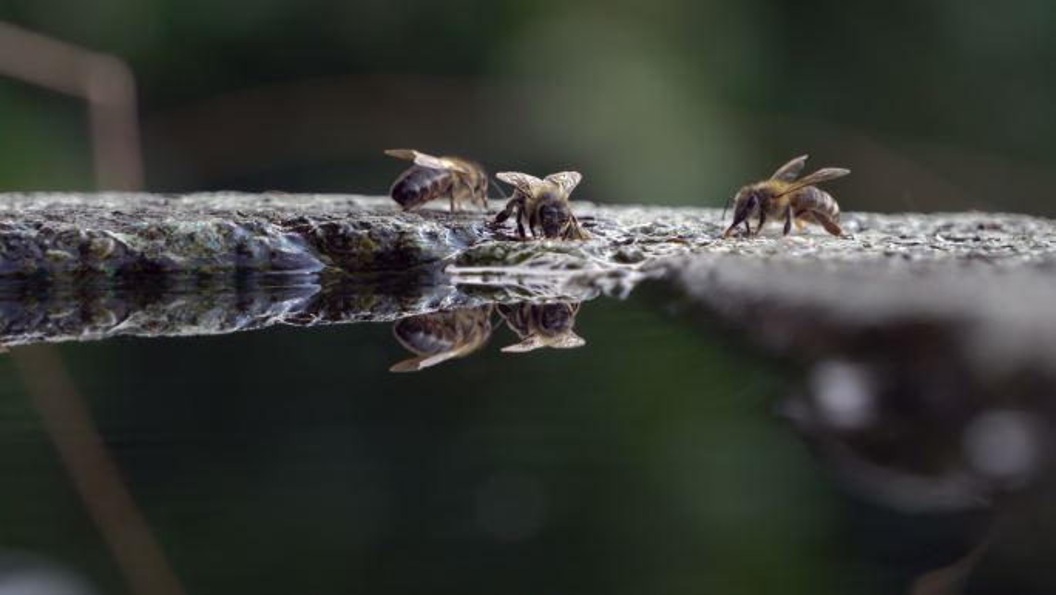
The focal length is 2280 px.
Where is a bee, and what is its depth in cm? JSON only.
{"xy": [789, 200], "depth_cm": 24.2}
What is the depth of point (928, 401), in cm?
16.2
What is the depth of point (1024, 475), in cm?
15.1
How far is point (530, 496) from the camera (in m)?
0.154
